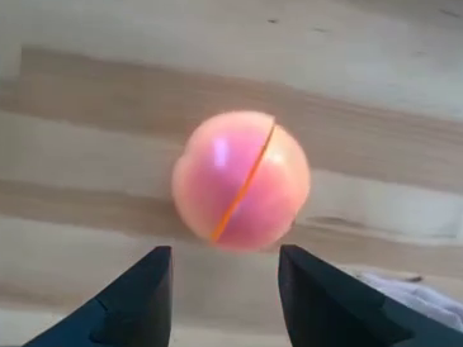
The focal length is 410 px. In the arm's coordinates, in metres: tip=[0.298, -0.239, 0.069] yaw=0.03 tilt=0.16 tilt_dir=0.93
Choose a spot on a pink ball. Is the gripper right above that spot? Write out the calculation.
Pink ball: at (241, 172)
Spot straight below the gripper: (208, 218)
Error right in the image ≈ 0.012 m
Error up in the image ≈ 0.017 m
Image right, in the arm's axes = (cos(yaw), sin(yaw)) = (cos(0.03), sin(0.03)) = (1.000, 0.030)
Image up, in the arm's axes = (-sin(yaw), cos(yaw)) = (-0.030, 1.000)
Move = error right × image right + error up × image up = 0.012 × (1.000, 0.030) + 0.017 × (-0.030, 1.000) = (0.011, 0.017) m
Target = tip + move = (0.298, -0.239) + (0.011, 0.017) = (0.309, -0.222) m
Length of the move = √(0.011² + 0.017²) = 0.02025 m
Lined up (within 0.02 m)? 0.02025 ≥ 0.02, so no
